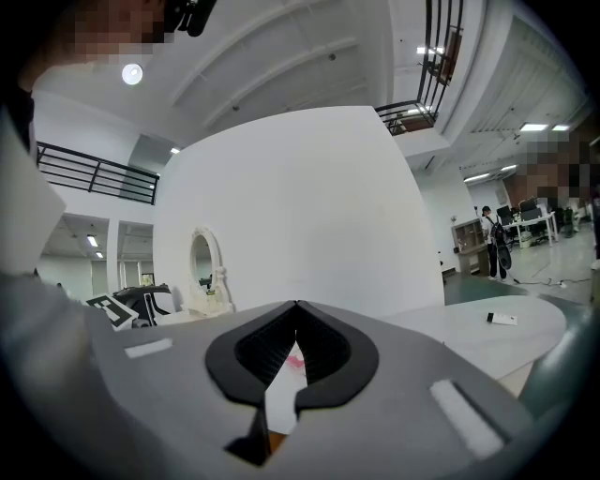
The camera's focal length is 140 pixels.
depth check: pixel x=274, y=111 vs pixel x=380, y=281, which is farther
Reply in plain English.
Pixel x=274, y=111, I'd say.
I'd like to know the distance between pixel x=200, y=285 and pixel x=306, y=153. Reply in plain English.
About 1.57 meters.
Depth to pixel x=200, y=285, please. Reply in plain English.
Approximately 1.26 meters.
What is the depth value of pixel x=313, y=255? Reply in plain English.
Looks like 0.81 meters.
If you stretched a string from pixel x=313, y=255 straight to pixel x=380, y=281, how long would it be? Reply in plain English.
~0.39 meters
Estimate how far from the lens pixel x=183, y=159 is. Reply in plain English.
1.78 meters, roughly.
